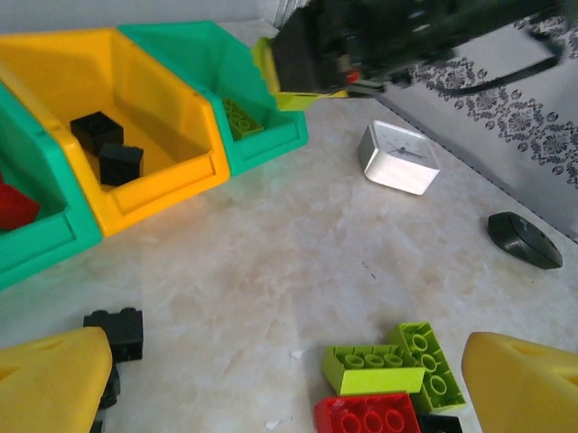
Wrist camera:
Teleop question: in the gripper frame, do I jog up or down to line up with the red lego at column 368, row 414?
In the end effector's frame, pointing straight at the red lego at column 368, row 414 requires the gripper to move down.

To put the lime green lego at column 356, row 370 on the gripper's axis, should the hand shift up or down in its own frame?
To aim directly at the lime green lego at column 356, row 370, the end effector must shift, in its own frame, down.

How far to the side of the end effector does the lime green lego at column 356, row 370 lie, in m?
Taken left-right from the claw, the lime green lego at column 356, row 370 is located 0.046 meters to the right.

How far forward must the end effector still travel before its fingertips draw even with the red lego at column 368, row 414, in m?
The fingertips would draw even with the red lego at column 368, row 414 after a forward move of 0.079 meters.

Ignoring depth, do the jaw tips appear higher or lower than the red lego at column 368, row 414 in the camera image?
In the camera image, the jaw tips appear higher than the red lego at column 368, row 414.

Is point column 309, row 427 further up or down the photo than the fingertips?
In the photo, point column 309, row 427 appears further down.

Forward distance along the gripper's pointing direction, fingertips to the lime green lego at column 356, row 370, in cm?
The lime green lego at column 356, row 370 lies ahead of the gripper tips, along the gripper axis, by 9.5 centimeters.

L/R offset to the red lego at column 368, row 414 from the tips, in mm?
Compared with the fingertips, the red lego at column 368, row 414 sits off to the side by 53 millimeters to the right.

